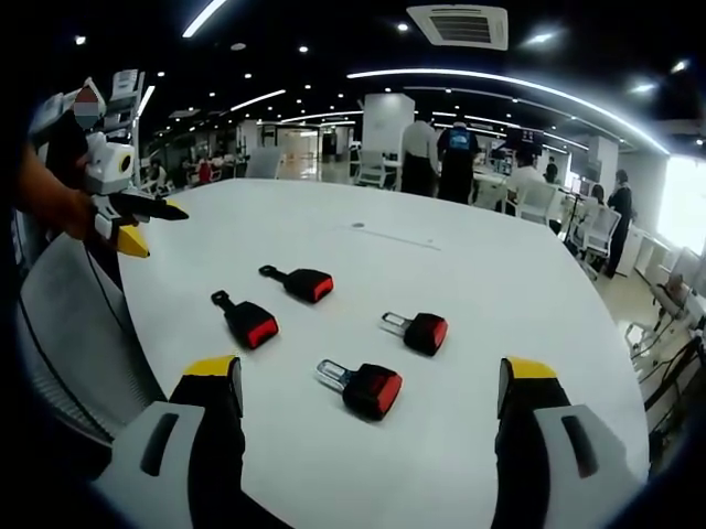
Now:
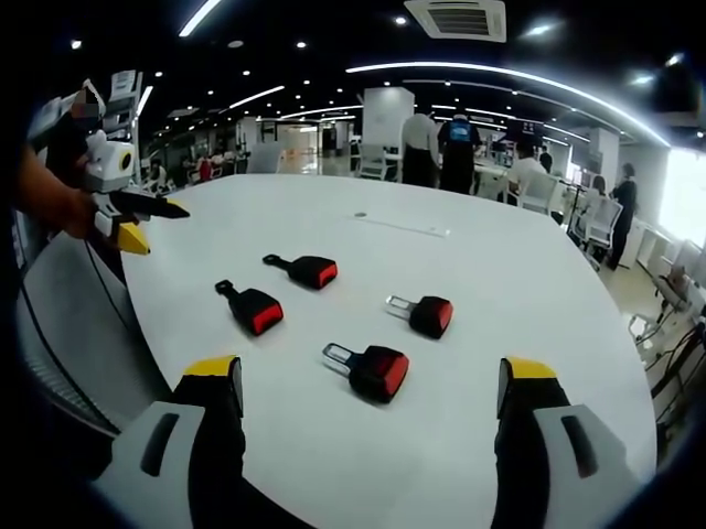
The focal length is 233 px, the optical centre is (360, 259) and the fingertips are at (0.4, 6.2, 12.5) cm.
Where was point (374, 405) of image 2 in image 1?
[367, 421]
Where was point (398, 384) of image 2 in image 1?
[391, 402]
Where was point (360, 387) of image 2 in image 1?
[353, 404]
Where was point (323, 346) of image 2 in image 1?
[318, 362]
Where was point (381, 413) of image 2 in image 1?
[373, 429]
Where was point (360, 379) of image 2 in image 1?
[353, 397]
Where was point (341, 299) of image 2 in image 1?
[336, 313]
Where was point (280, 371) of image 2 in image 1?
[275, 386]
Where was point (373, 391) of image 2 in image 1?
[366, 409]
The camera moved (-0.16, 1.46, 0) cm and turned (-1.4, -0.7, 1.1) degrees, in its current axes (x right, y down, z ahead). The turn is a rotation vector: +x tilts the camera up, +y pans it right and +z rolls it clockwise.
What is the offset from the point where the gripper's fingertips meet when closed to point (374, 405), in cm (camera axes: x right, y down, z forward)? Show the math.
In image 1: (367, 421)
Lens distortion: too large to triangulate
Depth: about 19.6 cm
Right of the camera: about 1.4 cm
Down from the camera: about 14.3 cm
From the fingertips = (right, down, depth) - fingertips = (1.4, 14.3, 19.6) - (0.4, 6.2, 12.5) = (1.0, 8.1, 7.1) cm
Is that point where the fingertips would close? no
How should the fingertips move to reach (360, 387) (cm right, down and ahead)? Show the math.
In image 1: (353, 404)
Lens distortion: too large to triangulate
Depth: about 20.1 cm
Right of the camera: about 0.0 cm
Down from the camera: about 12.3 cm
From the fingertips = (right, down, depth) - fingertips = (0.0, 12.3, 20.1) - (0.4, 6.2, 12.5) = (-0.4, 6.1, 7.6) cm
Is that point where the fingertips would close? no
